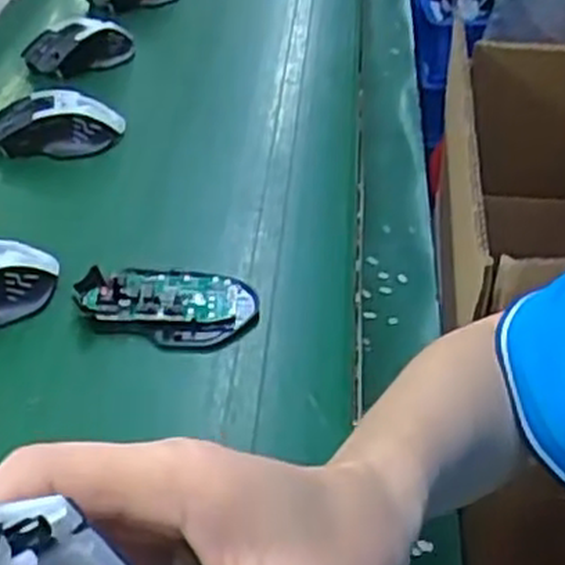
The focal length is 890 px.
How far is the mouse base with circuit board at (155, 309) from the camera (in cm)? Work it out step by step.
Opposite edges: (73, 299), (258, 318)
Actual size ~ 11.8 cm
Size in the image = sqrt((258 - 73)**2 + (318 - 299)**2) = 186 px
Depth = focal length * actual size / size in the image = 890 * 11.8 / 186 = 56.5 cm
